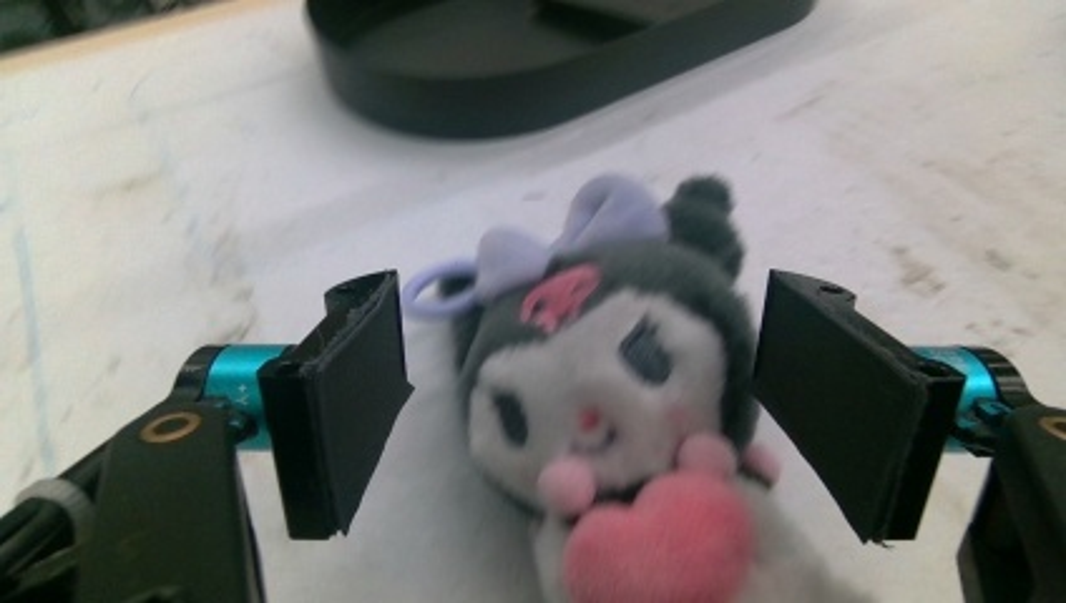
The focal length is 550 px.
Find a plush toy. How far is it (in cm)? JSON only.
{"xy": [604, 337], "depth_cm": 9.0}
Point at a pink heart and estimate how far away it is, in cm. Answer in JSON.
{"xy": [657, 551], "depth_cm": 9.3}
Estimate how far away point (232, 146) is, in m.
0.232
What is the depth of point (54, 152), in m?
0.232
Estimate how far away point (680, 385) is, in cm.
9.2
